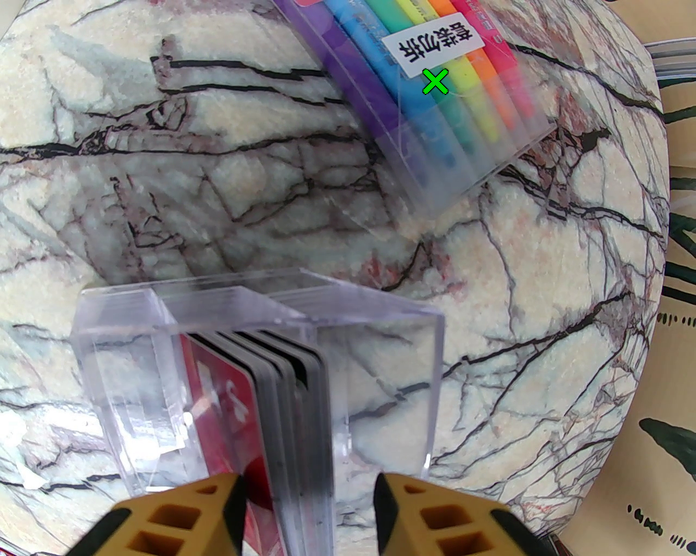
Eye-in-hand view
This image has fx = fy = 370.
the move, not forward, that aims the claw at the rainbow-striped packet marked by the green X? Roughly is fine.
0.05 m to the right, 0.10 m up
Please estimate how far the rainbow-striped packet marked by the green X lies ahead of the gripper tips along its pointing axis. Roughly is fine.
0.09 m
